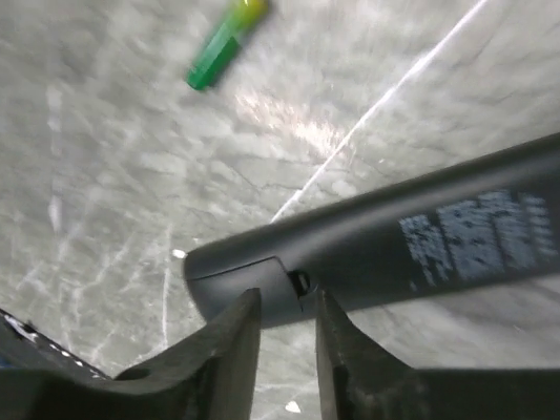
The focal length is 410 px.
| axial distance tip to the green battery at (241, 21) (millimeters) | 74 |
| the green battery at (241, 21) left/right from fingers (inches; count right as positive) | -0.7 |
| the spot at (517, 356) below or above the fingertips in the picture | below |
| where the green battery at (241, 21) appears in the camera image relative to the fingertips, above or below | above |
